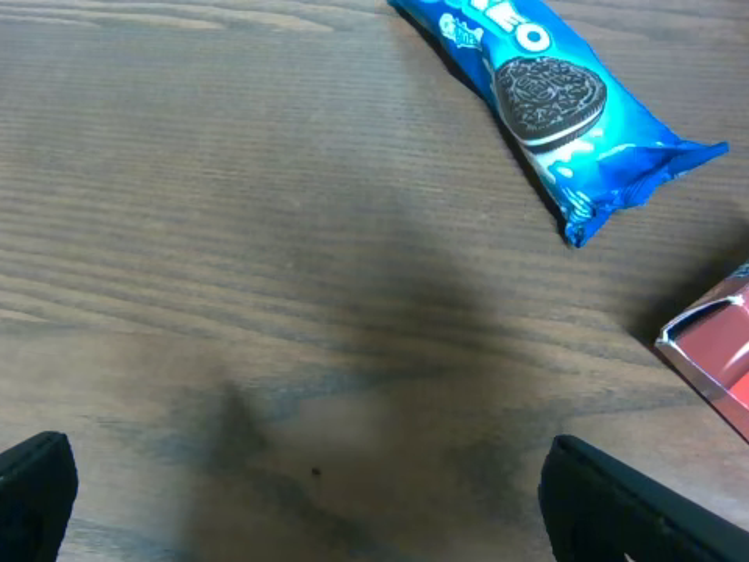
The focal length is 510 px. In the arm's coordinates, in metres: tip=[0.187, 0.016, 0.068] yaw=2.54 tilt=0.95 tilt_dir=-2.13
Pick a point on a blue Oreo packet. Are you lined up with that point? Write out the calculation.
Blue Oreo packet: at (603, 153)
Going straight down, the gripper lands at: (314, 500)
Offset right in the image ~ 0.106 m
Offset up in the image ~ 0.112 m
Image right, in the arm's axes = (cos(yaw), sin(yaw)) = (cos(2.54), sin(2.54)) = (-0.824, 0.566)
Image up, in the arm's axes = (-sin(yaw), cos(yaw)) = (-0.566, -0.824)
Move = offset right * image right + offset up * image up = 0.106 * (-0.824, 0.566) + 0.112 * (-0.566, -0.824) = (-0.151, -0.032) m
Goal = tip + move = (0.187, 0.016) + (-0.151, -0.032) = (0.036, -0.016) m
Distance to move = sqrt((-0.151)**2 + (-0.032)**2) = 0.154 m
Lined up (within 0.02 m)? 0.154 >= 0.02, so no
